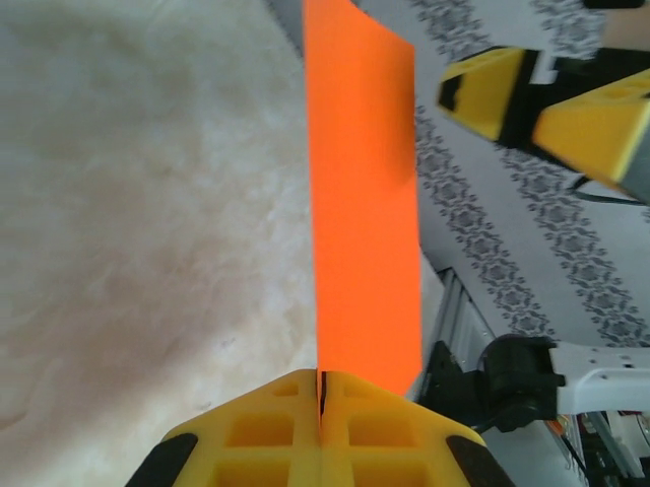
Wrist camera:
the spot at (423, 140) observed depth: 69.4 centimeters.
the spot at (99, 92) or the spot at (470, 334) nearer camera: The spot at (99, 92).
the spot at (423, 271) depth value: 65.9 centimeters.
nearest pick (the spot at (341, 409), the spot at (458, 246)): The spot at (341, 409).
sensor-to-spot at (280, 113) distance: 52.4 centimeters.
3D dist the spot at (99, 92) to the spot at (423, 271): 51.5 centimeters.
spatial distance the spot at (280, 113) to the spot at (458, 246): 41.8 centimeters.
